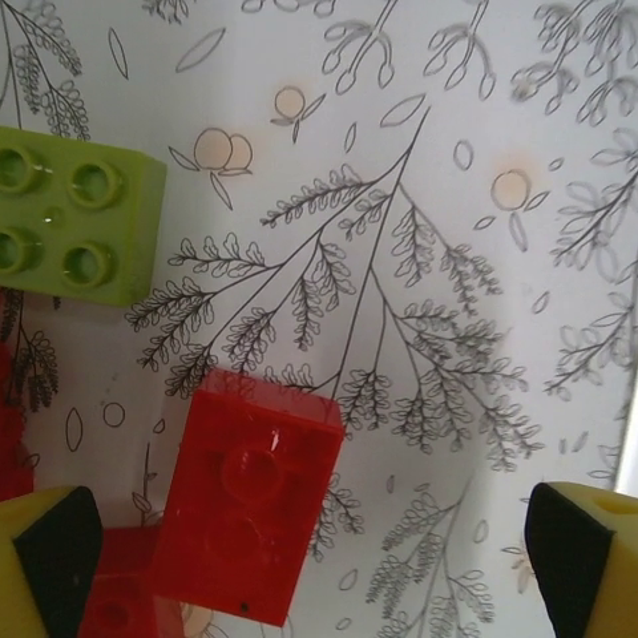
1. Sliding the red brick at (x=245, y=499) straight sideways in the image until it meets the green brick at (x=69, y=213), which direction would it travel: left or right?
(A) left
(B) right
(A) left
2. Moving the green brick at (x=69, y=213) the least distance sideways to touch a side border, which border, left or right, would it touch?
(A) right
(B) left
(B) left
